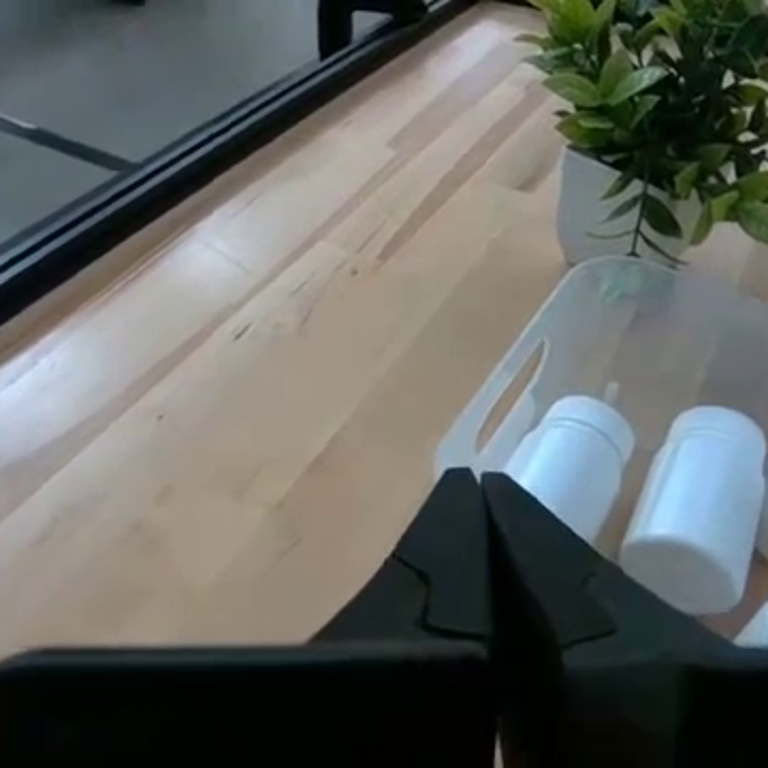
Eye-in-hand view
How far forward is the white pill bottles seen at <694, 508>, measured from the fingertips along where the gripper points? 0.107 m
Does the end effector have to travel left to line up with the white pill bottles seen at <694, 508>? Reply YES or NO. NO
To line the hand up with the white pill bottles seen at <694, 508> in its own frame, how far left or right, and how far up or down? 0.080 m right; 0.061 m down
